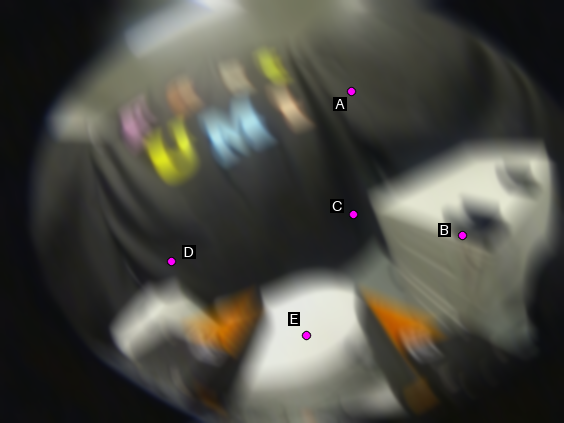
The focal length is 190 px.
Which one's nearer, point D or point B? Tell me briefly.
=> point B
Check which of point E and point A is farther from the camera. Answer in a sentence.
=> Point A, it's more distant.
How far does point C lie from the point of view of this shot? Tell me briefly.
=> 1.190 m.
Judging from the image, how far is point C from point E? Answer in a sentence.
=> That's roughly 1.012 m.
